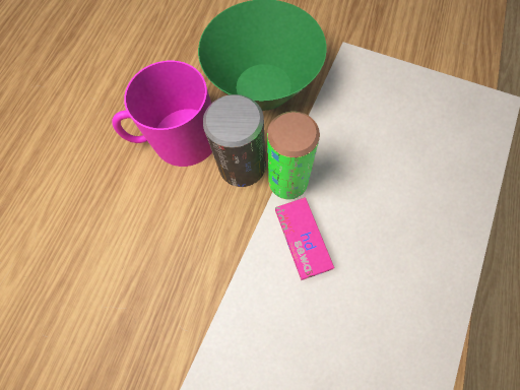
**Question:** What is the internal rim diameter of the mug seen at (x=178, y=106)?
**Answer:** 9.4 centimetres

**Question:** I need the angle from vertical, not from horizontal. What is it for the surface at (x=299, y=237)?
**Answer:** 90 degrees

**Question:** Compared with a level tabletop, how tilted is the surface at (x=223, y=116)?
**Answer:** 0 degrees

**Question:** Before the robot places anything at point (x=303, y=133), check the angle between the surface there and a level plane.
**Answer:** 0 degrees

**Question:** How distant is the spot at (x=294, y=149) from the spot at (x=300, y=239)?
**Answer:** 13.5 centimetres

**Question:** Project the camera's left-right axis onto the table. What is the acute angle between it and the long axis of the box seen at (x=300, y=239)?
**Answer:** 71 degrees

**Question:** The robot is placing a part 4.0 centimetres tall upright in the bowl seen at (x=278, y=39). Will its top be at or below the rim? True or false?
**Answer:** true

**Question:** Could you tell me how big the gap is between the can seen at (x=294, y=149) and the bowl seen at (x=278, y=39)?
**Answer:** 5.1 centimetres

